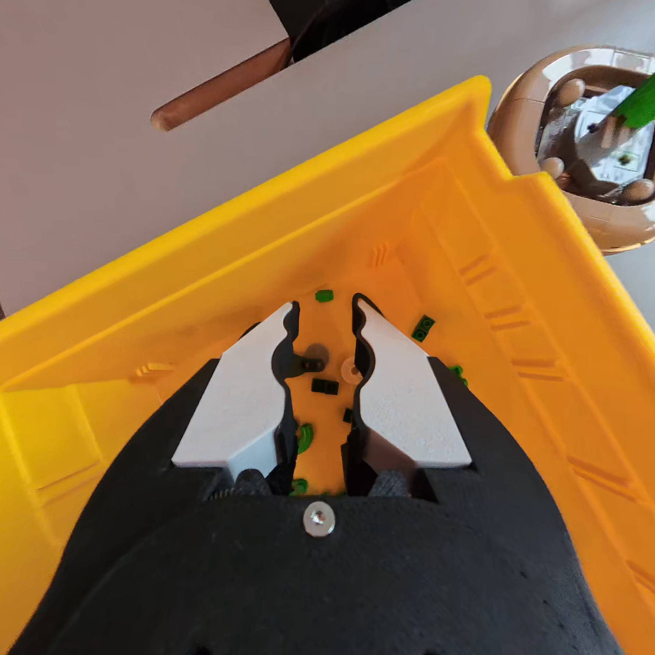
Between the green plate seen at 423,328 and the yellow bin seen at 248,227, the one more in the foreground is the yellow bin.
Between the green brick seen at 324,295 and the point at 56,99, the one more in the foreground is the green brick seen at 324,295.
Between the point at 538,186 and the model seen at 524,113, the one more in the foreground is the point at 538,186.
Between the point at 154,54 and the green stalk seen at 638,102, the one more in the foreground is the green stalk seen at 638,102.
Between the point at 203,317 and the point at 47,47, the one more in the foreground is the point at 203,317.
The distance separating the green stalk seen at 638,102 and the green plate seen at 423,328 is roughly 133 mm.
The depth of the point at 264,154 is 193 mm.
